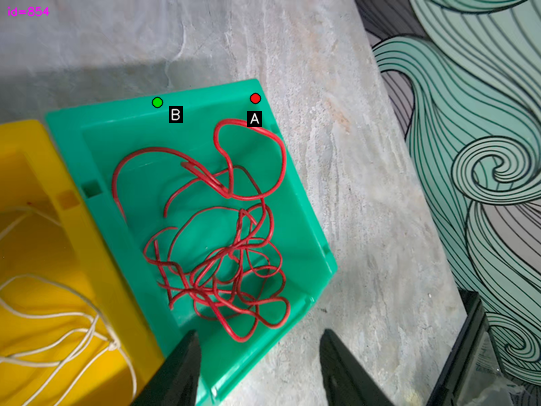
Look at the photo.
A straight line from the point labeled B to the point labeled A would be 6 centimetres long.
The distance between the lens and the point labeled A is 16 centimetres.
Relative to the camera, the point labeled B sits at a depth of 12 centimetres.
